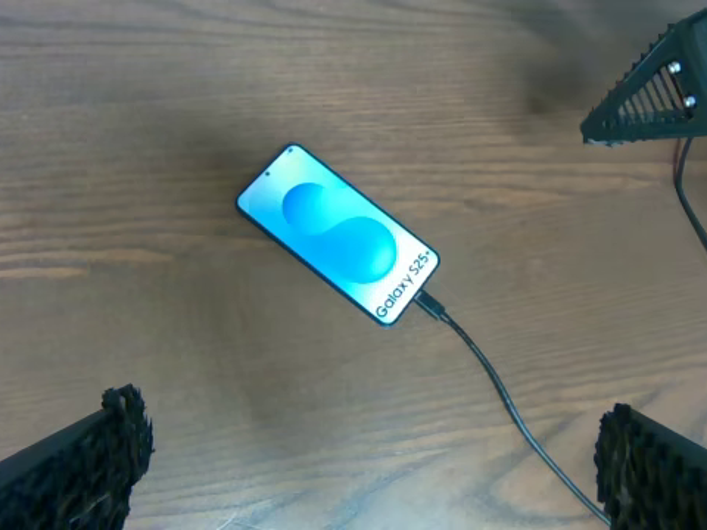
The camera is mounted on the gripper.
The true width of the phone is 0.07 m.
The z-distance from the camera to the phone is 0.38 m.
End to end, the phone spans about 0.15 m.
